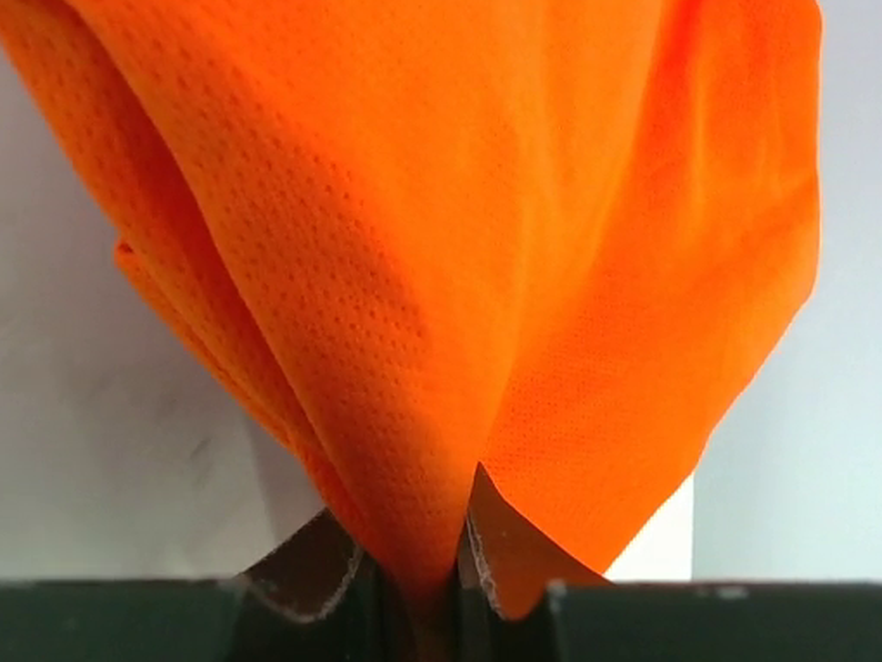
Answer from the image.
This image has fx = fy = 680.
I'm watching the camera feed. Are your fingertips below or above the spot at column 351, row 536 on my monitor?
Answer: above
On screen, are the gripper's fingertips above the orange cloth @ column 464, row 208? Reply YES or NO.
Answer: NO
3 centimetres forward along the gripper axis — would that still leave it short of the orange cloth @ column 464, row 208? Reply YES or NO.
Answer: NO
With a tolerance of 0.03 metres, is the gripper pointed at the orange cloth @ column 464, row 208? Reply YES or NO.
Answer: NO
